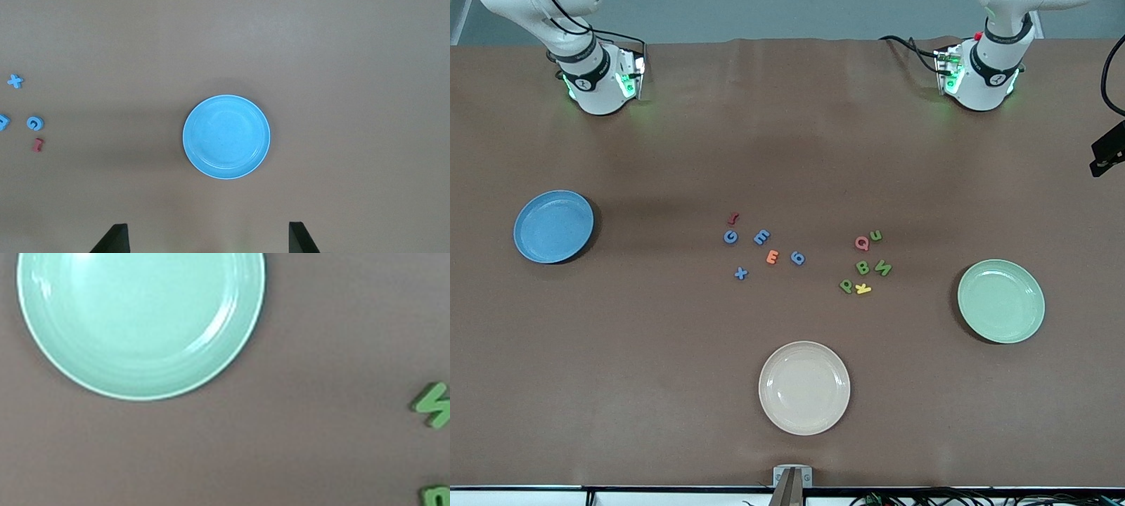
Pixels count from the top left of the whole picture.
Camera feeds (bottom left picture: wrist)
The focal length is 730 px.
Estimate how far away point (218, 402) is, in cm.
62.9
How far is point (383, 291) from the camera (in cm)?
61.1
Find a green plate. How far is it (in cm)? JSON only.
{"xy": [141, 274], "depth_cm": 60.9}
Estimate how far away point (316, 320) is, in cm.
61.6
